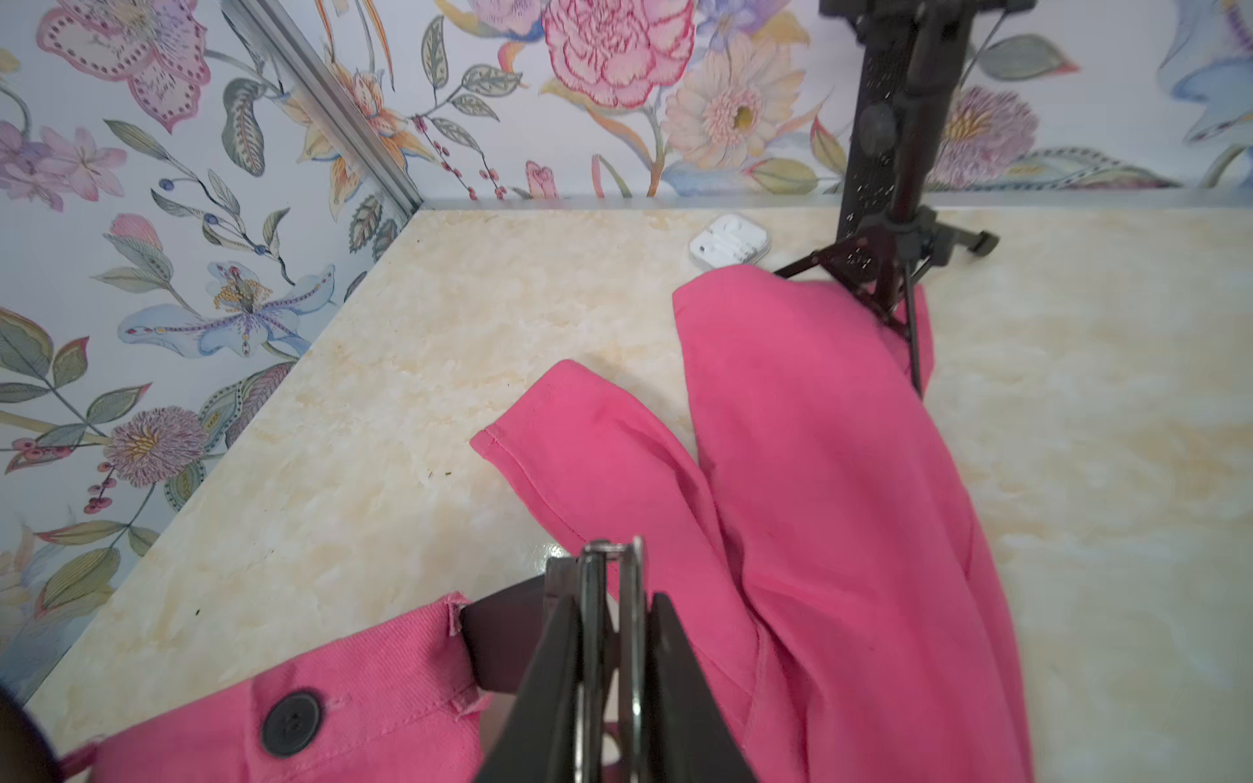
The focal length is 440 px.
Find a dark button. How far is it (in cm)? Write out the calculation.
Location: (289, 729)
Edges: (274, 706), (310, 742)
Apparent size = sqrt((310 - 274)^2 + (742 - 706)^2) = 51 px
True size: about 1.9 cm
Distance = focal length * true size / apparent size = 440 * 1.9 / 51 = 16.4 cm
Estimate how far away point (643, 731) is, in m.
0.063
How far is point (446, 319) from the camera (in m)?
0.509
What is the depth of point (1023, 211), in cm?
33.6
